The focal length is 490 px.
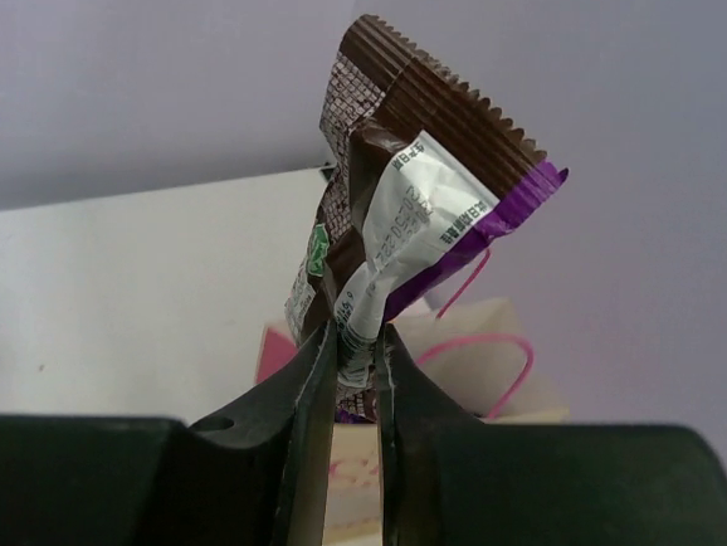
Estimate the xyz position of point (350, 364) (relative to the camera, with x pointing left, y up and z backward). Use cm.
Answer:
(0.4, -2.6, -14.0)

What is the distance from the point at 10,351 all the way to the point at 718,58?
73.2 cm

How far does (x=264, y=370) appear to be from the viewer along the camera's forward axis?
0.374 meters

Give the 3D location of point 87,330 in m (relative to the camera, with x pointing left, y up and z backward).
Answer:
(0.327, -0.068, -0.588)

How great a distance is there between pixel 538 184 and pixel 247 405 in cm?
6.8

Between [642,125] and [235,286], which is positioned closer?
[642,125]

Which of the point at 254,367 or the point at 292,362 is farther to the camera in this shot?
the point at 254,367

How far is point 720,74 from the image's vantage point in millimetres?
367

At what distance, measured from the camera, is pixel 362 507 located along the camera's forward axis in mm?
426

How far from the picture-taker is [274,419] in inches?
3.06

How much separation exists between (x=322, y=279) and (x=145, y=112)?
0.664 meters

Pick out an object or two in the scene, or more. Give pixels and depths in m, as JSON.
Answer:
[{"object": "bar", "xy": [404, 209], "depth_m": 0.107}, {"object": "bag", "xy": [530, 399], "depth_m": 0.376}]

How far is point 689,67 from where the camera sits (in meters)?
0.383

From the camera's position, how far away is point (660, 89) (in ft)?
1.325

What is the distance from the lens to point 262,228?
759 millimetres

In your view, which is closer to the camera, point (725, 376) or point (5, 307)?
point (725, 376)

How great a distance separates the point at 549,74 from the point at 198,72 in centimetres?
46.9

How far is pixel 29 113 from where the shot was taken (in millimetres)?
629
